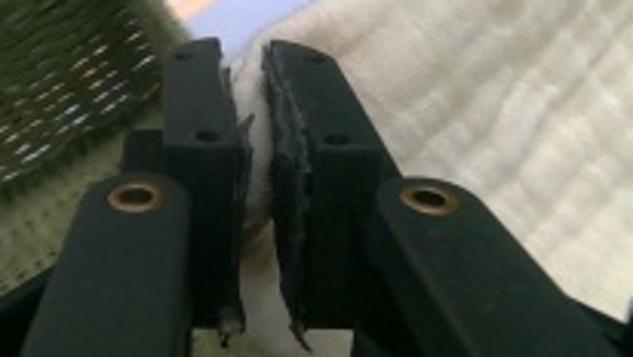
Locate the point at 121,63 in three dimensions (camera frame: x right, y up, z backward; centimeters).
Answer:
(-10.4, 6.1, -34.1)

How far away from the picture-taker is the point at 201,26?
393 mm

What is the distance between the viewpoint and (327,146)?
85 mm

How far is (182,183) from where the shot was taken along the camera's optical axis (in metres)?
0.087

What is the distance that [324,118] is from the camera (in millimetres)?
92

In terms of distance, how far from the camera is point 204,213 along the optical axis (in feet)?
0.291

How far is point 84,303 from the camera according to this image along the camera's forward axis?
0.200 ft

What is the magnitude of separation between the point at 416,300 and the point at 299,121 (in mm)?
31

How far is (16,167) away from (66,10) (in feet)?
0.345

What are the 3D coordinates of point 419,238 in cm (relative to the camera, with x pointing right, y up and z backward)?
(1.1, -0.6, -7.5)

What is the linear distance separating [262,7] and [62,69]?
0.423ft

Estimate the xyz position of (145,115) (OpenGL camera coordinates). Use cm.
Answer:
(-9.6, 3.5, -36.6)

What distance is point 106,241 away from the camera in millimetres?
69

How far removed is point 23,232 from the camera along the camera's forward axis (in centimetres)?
34.2

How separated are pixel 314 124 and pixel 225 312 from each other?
0.028 metres

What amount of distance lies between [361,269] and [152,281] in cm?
3.3

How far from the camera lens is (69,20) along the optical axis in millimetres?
299

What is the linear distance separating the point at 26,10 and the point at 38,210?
117 mm
